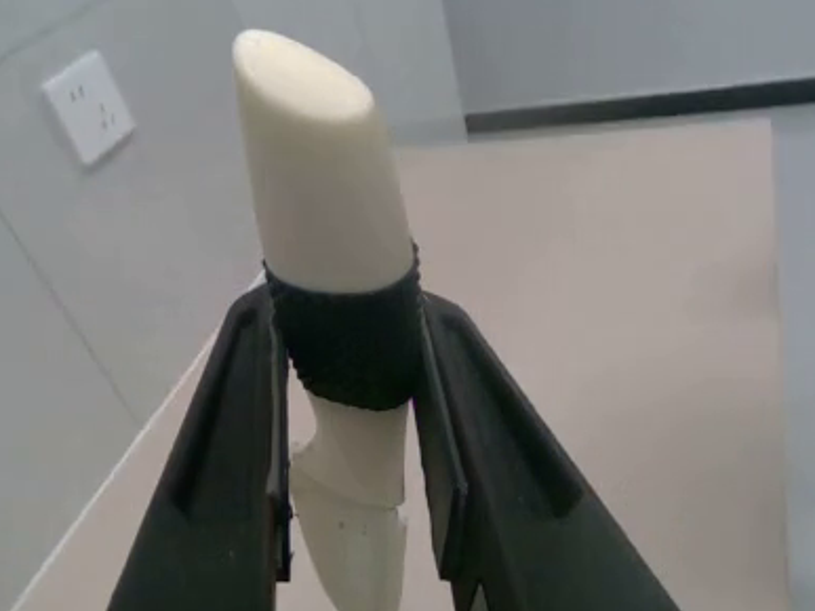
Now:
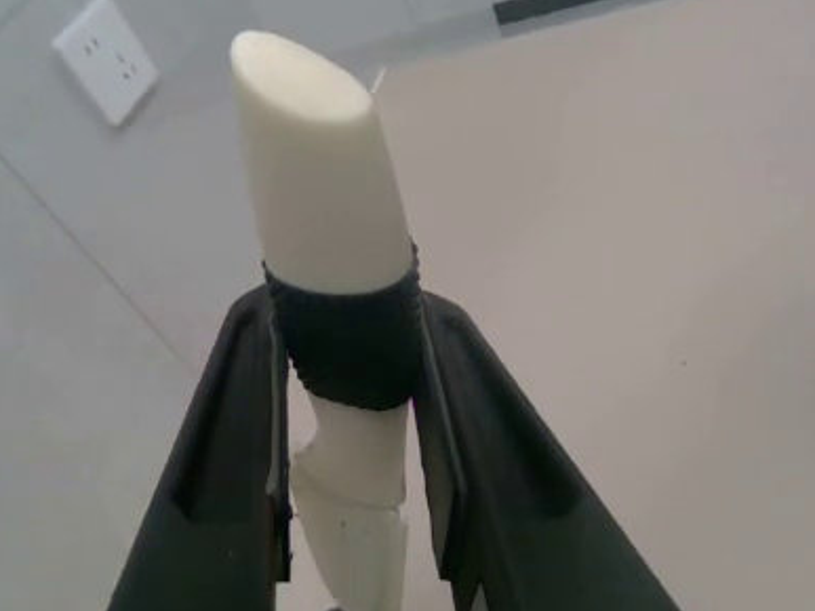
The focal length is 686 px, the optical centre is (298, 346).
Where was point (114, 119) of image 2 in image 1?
[87, 161]
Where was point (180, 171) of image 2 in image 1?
[141, 216]
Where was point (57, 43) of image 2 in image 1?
[46, 86]
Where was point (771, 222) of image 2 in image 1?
[651, 338]
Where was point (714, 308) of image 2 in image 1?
[592, 405]
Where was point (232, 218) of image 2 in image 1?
[185, 266]
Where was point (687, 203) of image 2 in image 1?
[586, 312]
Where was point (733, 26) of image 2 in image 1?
[651, 167]
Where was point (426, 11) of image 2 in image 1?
[399, 111]
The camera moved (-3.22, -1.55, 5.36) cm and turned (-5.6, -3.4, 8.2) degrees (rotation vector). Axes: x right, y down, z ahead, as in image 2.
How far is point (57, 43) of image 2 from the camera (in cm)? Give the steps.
Match in image 1: (46, 86)
Lens distortion: small
With the camera's turn undone = (46, 86) rotated by (5.6, 3.4, -8.2) degrees = (42, 50)
Shift in x = 42 − 57 = -15 px
Pixels from centre = 42 − 298 = -256 px
Depth = (focal length × move right − pixels from centre × move ahead) / shift = (686 × (-3.22) − (-256) × 5.36) / (-15) = (-2208.92 − (-1372.16)) / (-15) = -836.76 / (-15) = 55.8 cm
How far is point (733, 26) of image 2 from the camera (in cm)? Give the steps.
Match in image 1: (651, 167)
Lens distortion: too large to triangulate
Depth by eye ≈ 76.0 cm
